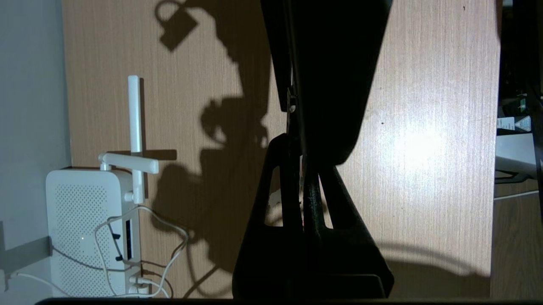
distance camera the router at <80, 229>
36.6 centimeters
distance camera the surface at <434, 191>
31.4 centimeters
distance camera the surface at <140, 108>
38.4 centimeters
distance camera the worktop at <424, 148>
31.6 centimeters
distance camera the surface at <82, 98>
41.9 centimeters
distance camera the surface at <114, 134>
40.2 centimeters
I want to know how far the surface at <422, 228> is from the camera.
32.1 centimeters
How far off is the surface at <480, 177> from whoever took this picture?
29.9 centimeters
